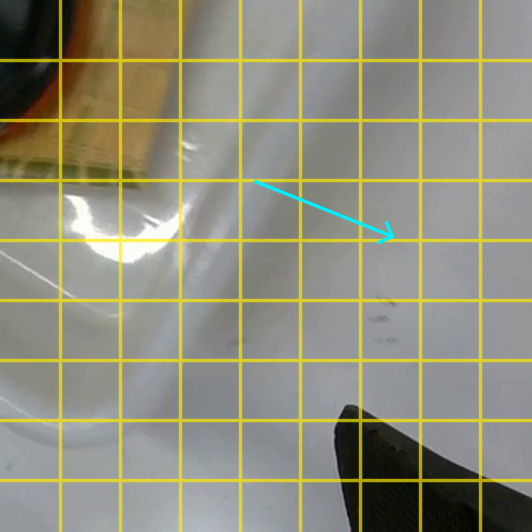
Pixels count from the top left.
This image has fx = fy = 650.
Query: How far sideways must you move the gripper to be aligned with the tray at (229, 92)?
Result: Right: 1.4 in
